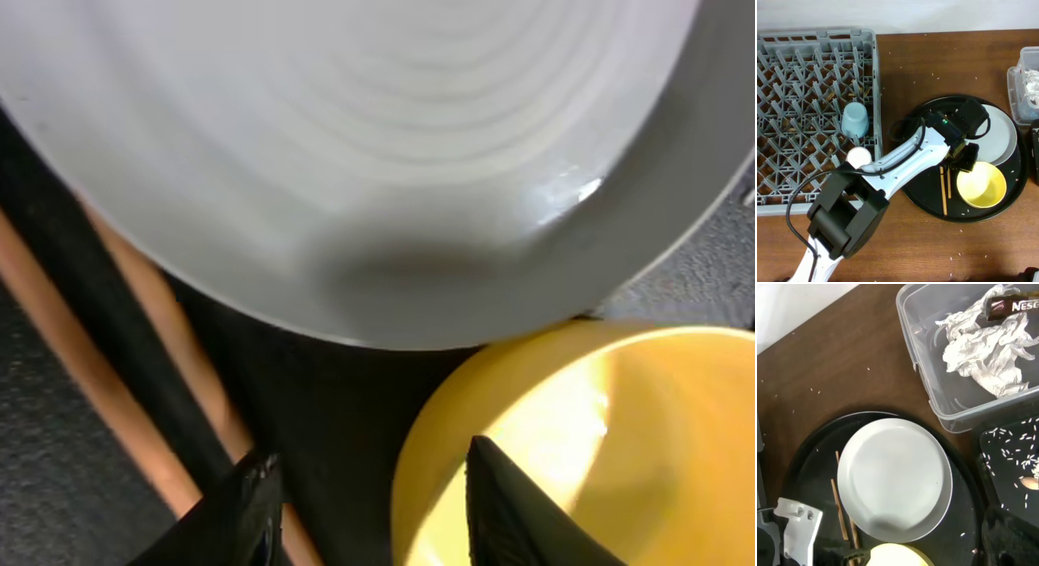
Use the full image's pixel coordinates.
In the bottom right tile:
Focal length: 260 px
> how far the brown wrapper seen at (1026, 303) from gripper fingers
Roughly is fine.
35 centimeters
